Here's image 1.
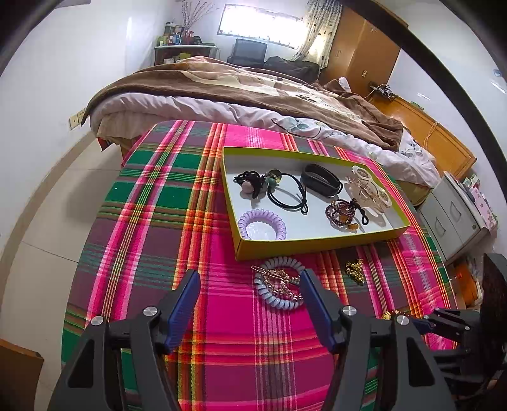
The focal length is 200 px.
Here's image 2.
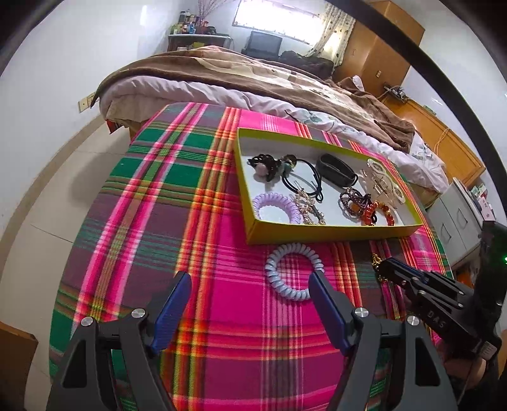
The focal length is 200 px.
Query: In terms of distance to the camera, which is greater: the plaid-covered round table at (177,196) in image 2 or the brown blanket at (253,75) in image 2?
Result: brown blanket
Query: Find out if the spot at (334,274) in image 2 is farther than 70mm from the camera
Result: Yes
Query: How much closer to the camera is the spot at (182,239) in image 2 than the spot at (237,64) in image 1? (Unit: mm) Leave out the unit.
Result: 1791
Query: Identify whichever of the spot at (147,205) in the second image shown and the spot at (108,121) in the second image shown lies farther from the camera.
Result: spot at (108,121) in the second image shown
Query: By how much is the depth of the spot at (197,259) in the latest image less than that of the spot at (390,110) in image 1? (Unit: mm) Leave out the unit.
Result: 1231
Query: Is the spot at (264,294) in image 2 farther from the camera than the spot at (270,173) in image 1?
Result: No
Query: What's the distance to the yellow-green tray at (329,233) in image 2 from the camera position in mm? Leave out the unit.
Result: 170
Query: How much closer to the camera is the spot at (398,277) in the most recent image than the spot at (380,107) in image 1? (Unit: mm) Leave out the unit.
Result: 1349
